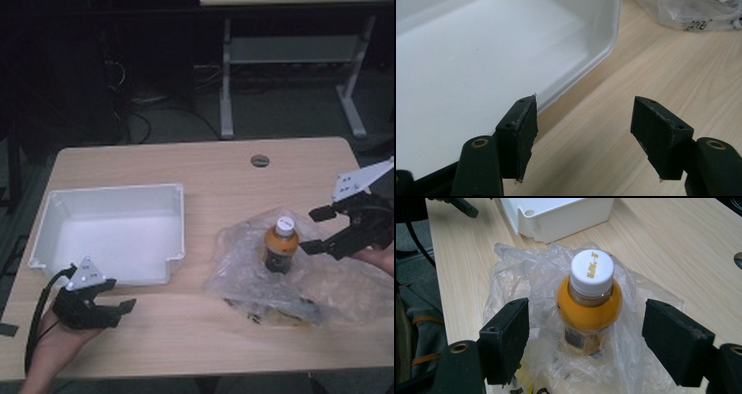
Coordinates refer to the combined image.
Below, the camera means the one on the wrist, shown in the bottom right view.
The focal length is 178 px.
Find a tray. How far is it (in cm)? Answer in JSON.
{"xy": [559, 216], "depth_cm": 29.9}
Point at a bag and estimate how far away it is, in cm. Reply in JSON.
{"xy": [531, 280], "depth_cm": 20.2}
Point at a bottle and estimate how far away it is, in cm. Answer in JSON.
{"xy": [590, 308], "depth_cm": 13.7}
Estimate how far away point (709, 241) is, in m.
0.344
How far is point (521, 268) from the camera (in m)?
0.200
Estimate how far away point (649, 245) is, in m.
0.343
